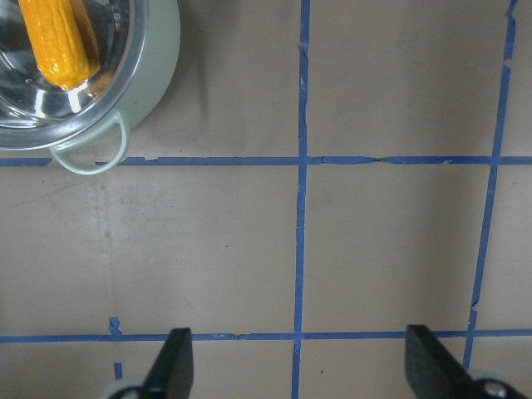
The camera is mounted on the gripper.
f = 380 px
1. If the end effector travels 30 cm straight along where it's pointed, does it stop short of the corn at [58, 24]? Return a boolean.
false
2. Must the end effector translate rightward to align with the corn at [58, 24]? Return a boolean.
false
3. How much higher or lower than the tool line is the corn at [58, 24], as seen by the wrist camera, in centimetres? Roughly is fine.
20 cm up
